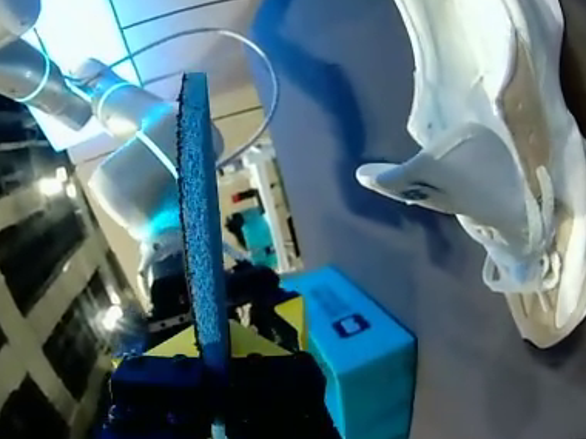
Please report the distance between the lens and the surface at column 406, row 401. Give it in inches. It's roughly 19.8 in from the lens.
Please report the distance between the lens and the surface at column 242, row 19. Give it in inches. It's roughly 75.9 in from the lens.
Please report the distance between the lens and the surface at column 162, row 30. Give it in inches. It's roughly 69.6 in from the lens.
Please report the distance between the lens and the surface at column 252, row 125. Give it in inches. It's roughly 87.9 in from the lens.
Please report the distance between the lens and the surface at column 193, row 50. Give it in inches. It's roughly 74.7 in from the lens.
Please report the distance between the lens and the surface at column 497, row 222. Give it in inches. It's roughly 5.5 in from the lens.
